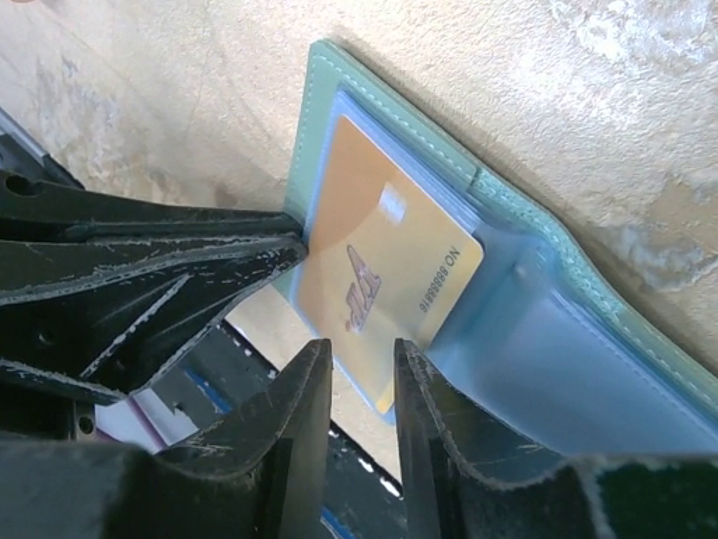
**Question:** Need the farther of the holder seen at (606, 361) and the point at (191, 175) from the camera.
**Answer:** point at (191, 175)

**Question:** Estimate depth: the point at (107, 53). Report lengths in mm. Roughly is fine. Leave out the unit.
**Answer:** 246

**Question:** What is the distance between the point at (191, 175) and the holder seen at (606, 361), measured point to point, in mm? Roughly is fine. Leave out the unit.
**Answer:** 183

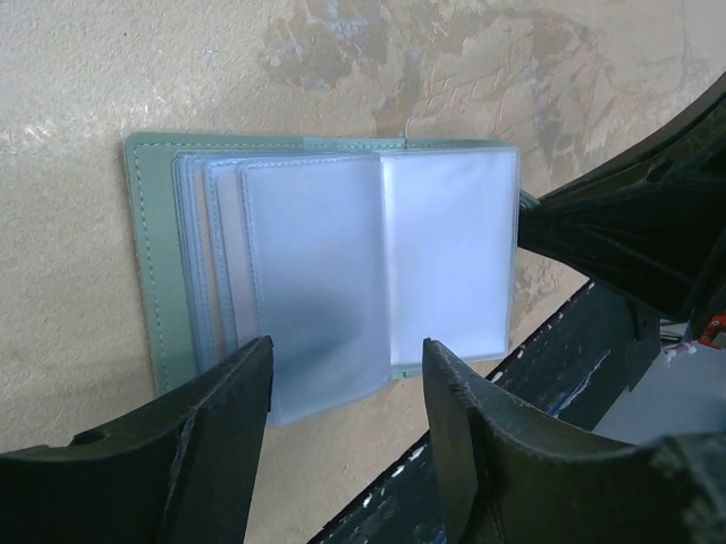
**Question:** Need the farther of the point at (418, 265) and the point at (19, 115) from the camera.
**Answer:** point at (418, 265)

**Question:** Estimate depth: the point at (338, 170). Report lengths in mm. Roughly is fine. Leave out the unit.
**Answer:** 151

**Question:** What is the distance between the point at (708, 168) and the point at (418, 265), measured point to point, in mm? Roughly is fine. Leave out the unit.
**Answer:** 99

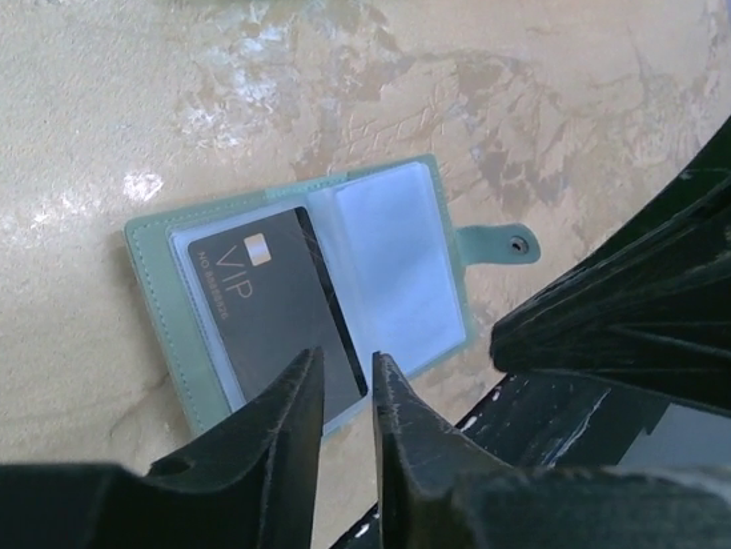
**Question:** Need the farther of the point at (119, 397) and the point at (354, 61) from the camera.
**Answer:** point at (354, 61)

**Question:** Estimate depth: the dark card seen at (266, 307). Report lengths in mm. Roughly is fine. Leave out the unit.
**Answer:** 201

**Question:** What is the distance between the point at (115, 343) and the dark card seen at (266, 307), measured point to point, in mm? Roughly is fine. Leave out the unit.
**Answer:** 54

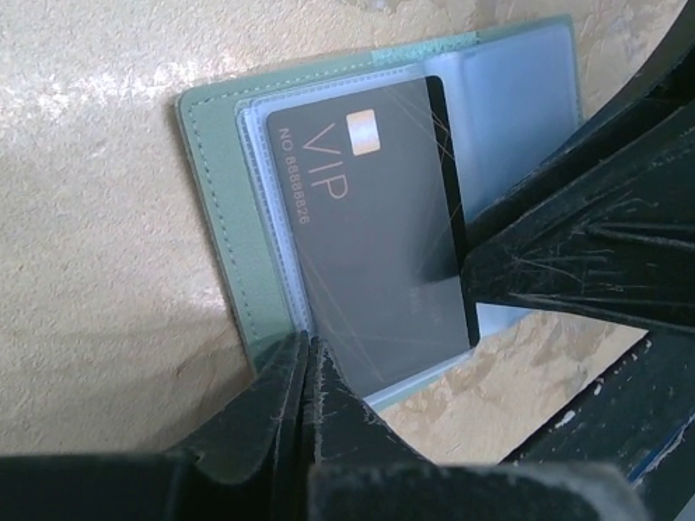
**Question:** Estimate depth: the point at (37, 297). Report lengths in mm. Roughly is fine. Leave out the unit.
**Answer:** 114

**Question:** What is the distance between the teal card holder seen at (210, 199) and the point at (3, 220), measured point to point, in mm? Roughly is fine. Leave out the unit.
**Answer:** 44

